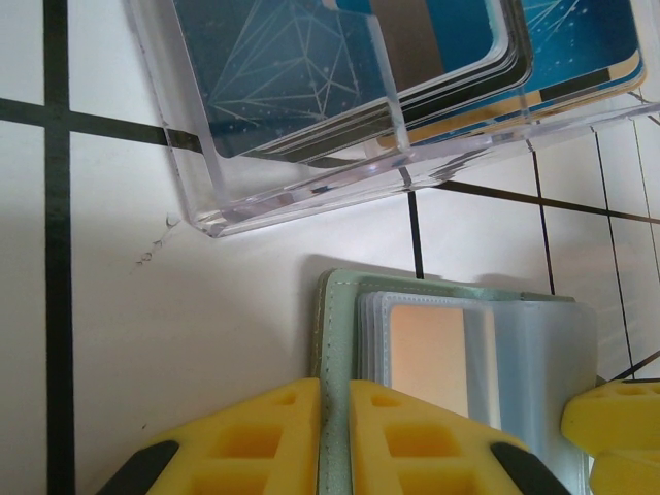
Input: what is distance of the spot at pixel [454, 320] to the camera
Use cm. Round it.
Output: 12 cm
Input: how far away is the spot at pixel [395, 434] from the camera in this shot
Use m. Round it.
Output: 0.07 m
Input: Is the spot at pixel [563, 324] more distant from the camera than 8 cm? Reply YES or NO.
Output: YES
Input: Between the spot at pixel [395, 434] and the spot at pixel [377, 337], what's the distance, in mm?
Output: 32 mm
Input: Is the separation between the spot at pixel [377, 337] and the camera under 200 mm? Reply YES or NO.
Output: YES
